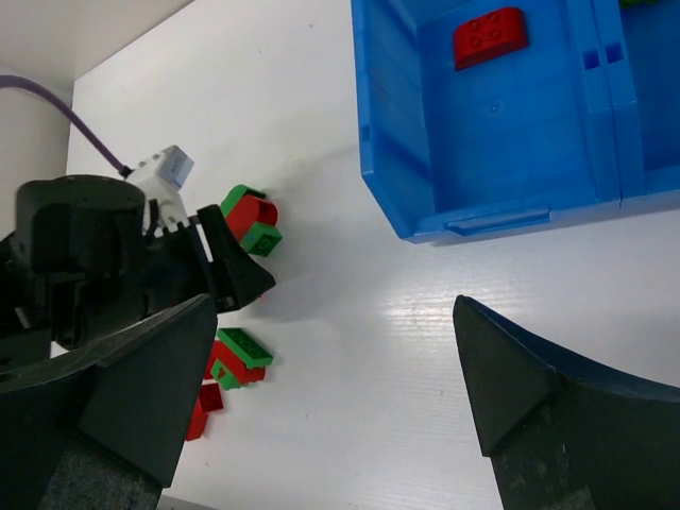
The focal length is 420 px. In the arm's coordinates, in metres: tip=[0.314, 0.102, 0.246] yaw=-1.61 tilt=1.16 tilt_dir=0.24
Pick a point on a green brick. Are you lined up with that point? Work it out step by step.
Green brick: at (251, 353)
Going straight down, the gripper lands at: (497, 324)
Error right in the picture ≈ -0.248 m
Error up in the picture ≈ -0.027 m
Picture right, in the arm's axes = (cos(yaw), sin(yaw)) = (cos(-1.61), sin(-1.61)) = (-0.039, -0.999)
Picture up, in the arm's axes = (-sin(yaw), cos(yaw)) = (0.999, -0.039)
Move = error right × picture right + error up × picture up = -0.248 × (-0.039, -0.999) + (-0.027) × (0.999, -0.039) = (-0.017, 0.249) m
New position = tip + move = (0.314, 0.102) + (-0.017, 0.249) = (0.297, 0.351) m
Distance to move = √((-0.017)² + 0.249²) = 0.250 m
Lined up (within 0.02 m)? 0.250 ≥ 0.02, so no
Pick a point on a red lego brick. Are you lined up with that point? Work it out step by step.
Red lego brick: at (494, 34)
Going straight down, the gripper lands at: (497, 324)
Error right in the picture ≈ 0.023 m
Error up in the picture ≈ 0.239 m
Picture right, in the arm's axes = (cos(yaw), sin(yaw)) = (cos(-1.61), sin(-1.61)) = (-0.039, -0.999)
Picture up, in the arm's axes = (-sin(yaw), cos(yaw)) = (0.999, -0.039)
Move = error right × picture right + error up × picture up = 0.023 × (-0.039, -0.999) + 0.239 × (0.999, -0.039) = (0.238, -0.032) m
New position = tip + move = (0.314, 0.102) + (0.238, -0.032) = (0.552, 0.070) m
Distance to move = √(0.238² + (-0.032)²) = 0.240 m
Lined up (within 0.02 m)? 0.240 ≥ 0.02, so no
